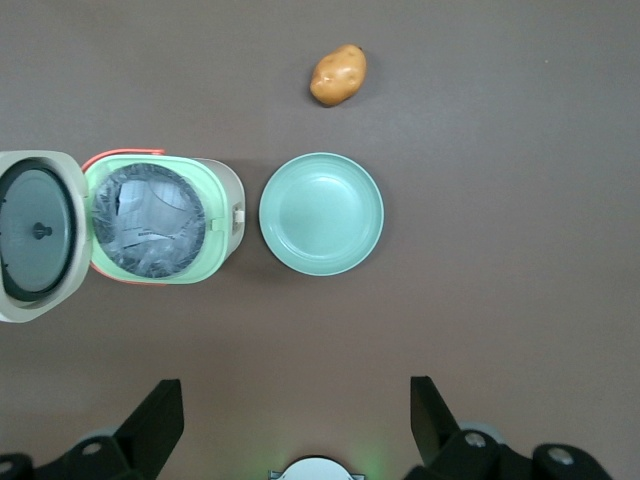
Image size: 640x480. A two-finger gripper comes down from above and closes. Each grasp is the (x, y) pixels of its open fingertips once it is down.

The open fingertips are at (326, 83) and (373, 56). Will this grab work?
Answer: No

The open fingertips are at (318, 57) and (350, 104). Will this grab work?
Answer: Yes

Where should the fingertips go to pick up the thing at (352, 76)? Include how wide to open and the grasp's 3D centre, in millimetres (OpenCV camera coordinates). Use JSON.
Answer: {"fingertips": [[323, 52], [353, 103]], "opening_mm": 85, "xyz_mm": [22, -243, 574]}

